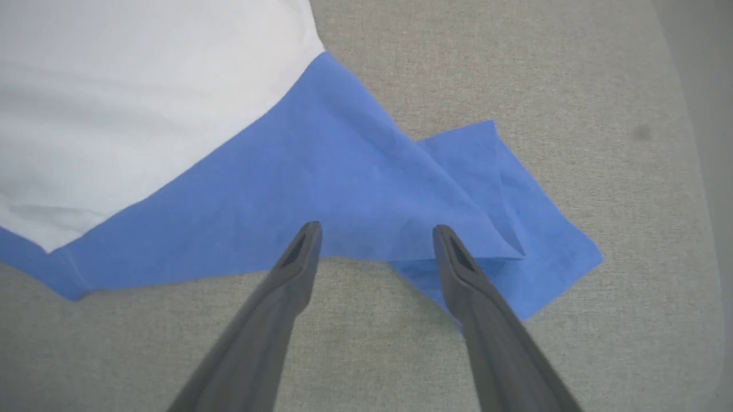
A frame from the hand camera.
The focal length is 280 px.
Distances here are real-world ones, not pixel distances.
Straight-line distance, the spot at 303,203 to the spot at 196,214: 6.1 centimetres.
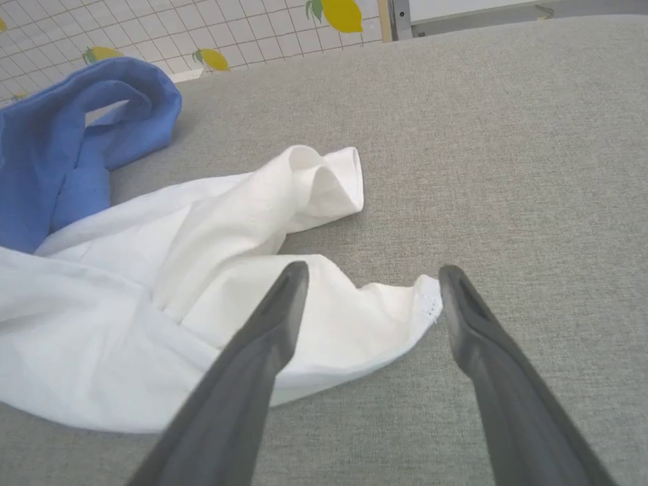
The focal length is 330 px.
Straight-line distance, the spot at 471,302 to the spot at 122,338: 17.3 centimetres.
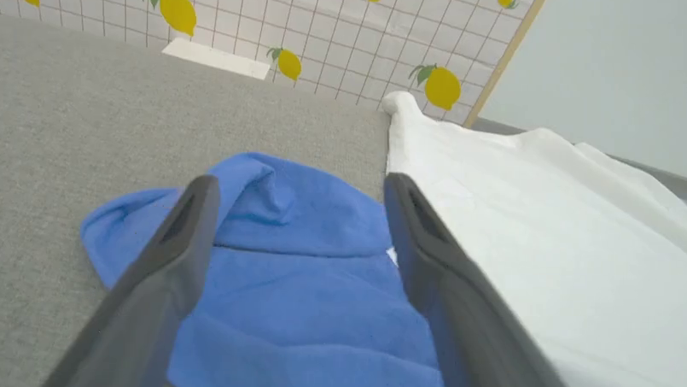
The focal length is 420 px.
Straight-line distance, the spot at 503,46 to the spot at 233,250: 80.6 centimetres.
